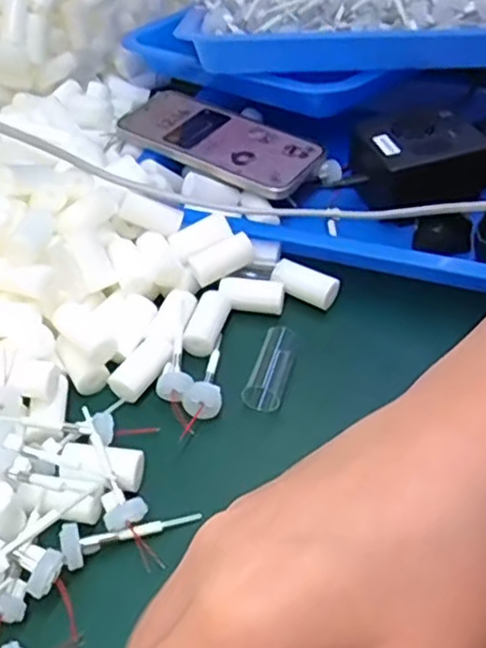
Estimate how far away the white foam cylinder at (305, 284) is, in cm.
42.6
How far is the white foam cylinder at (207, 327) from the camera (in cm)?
41.6
